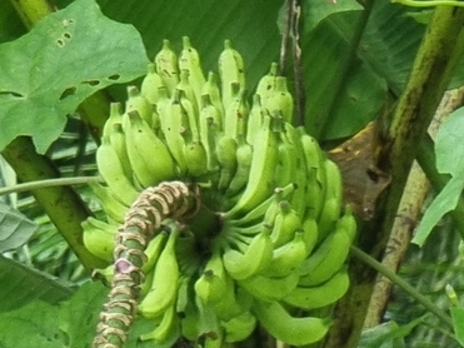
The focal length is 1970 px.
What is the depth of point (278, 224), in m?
2.412
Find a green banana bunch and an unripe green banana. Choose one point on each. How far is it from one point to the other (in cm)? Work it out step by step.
Green banana bunch: pixel (244, 203), depth ≈ 245.8 cm
Unripe green banana: pixel (260, 168), depth ≈ 244.9 cm
Gap across the image ≈ 4.7 cm
Depth gap = 245.8 - 244.9 = 0.9 cm
Total distance = √(gap across the image² + depth gap²) = √(4.7² + 0.9²) = 4.8 cm
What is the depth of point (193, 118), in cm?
253.3
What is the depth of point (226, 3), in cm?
311.6
